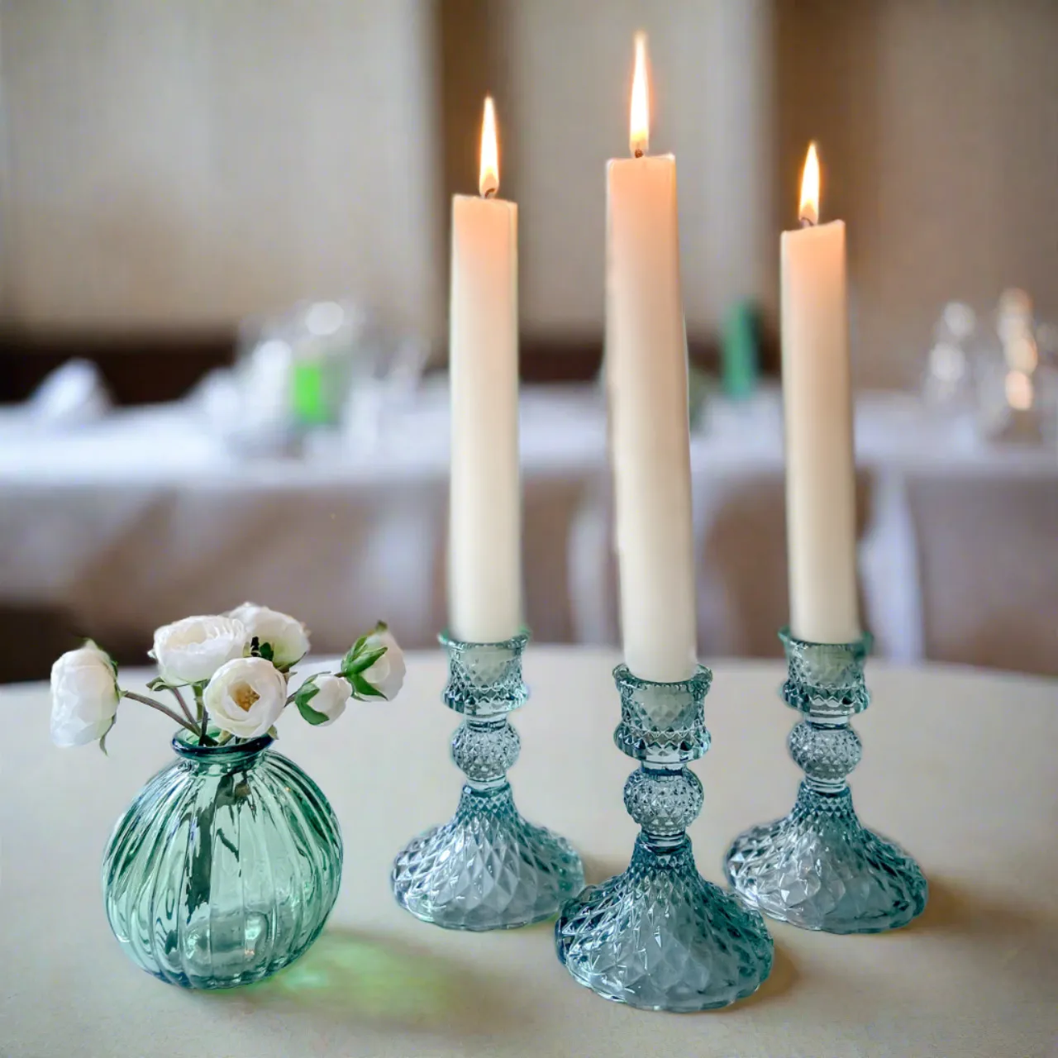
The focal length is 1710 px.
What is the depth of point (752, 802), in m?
0.755
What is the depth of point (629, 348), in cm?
55.2
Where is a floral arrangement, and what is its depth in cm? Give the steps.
Pixel: (222, 679)
Endpoints: (54, 694), (403, 660)
Size in pixels = sqrt((403 - 54)^2 + (694 - 660)^2) = 351 px
Physical size ≈ 11.8 cm
Depth = focal length * physical size / size in pixels = 1710 * 11.8 / 351 = 57.5 cm
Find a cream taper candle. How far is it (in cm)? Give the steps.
Pixel: (649, 402)
Endpoints: (638, 37), (660, 677)
Size in pixels = sqrt((660 - 638)^2 + (677 - 37)^2) = 640 px
Physical size ≈ 20.7 cm
Depth = focal length * physical size / size in pixels = 1710 * 20.7 / 640 = 55.3 cm
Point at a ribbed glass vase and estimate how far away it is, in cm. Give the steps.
Pixel: (221, 865)
Endpoints: (155, 975), (287, 760)
Size in pixels = sqrt((287 - 155)^2 + (975 - 760)^2) = 252 px
Physical size ≈ 8.6 cm
Depth = focal length * physical size / size in pixels = 1710 * 8.6 / 252 = 58.4 cm
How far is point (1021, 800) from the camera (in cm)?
75.6
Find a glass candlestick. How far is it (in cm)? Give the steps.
Pixel: (662, 879)
Endpoints: (656, 684), (665, 1008)
Size in pixels = sqrt((665 - 656)^2 + (1008 - 684)^2) = 324 px
Physical size ≈ 11.0 cm
Depth = focal length * physical size / size in pixels = 1710 * 11.0 / 324 = 58.1 cm
